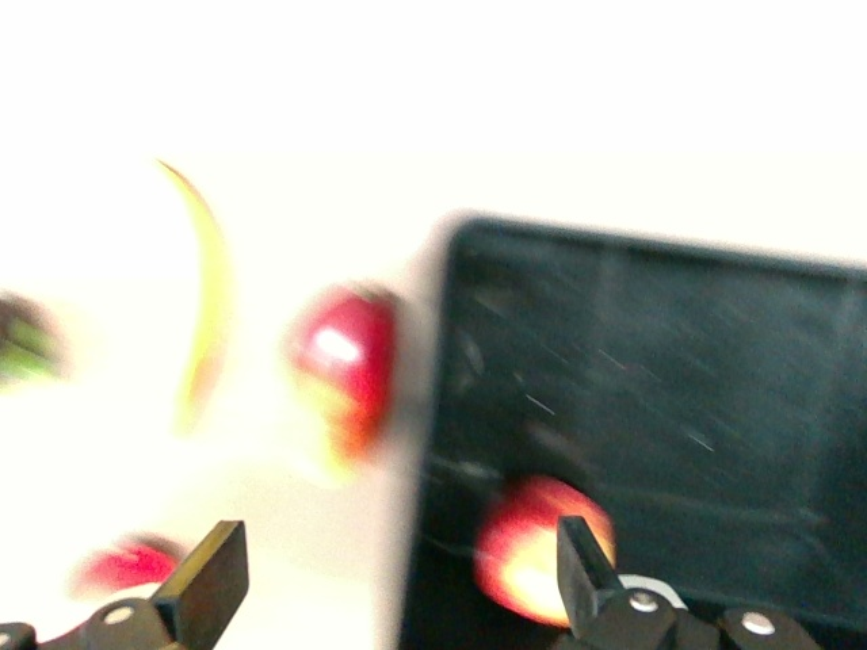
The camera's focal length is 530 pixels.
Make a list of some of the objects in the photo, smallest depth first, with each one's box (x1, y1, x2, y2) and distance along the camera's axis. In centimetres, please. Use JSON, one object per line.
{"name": "red apple", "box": [289, 287, 396, 466], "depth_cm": 26.5}
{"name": "red apple", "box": [474, 477, 615, 627], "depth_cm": 28.1}
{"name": "black tray", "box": [400, 218, 867, 650], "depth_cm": 30.2}

